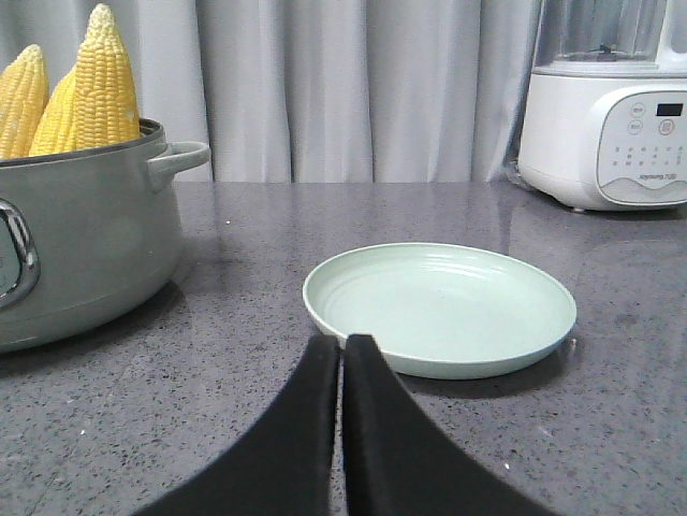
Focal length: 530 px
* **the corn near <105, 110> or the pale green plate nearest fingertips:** The pale green plate.
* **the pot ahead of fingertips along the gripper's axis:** 229 mm.
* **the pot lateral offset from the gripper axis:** Left: 161 mm.
